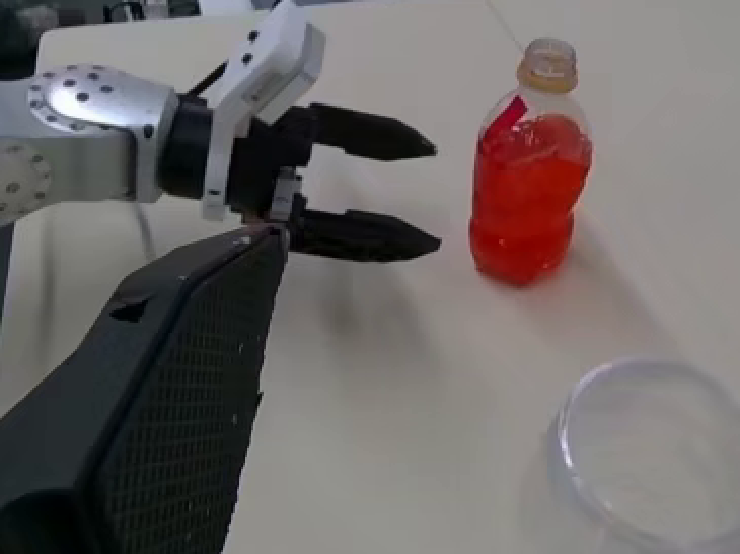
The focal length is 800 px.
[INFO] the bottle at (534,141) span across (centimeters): 6.1
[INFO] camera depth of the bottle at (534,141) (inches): 16.5
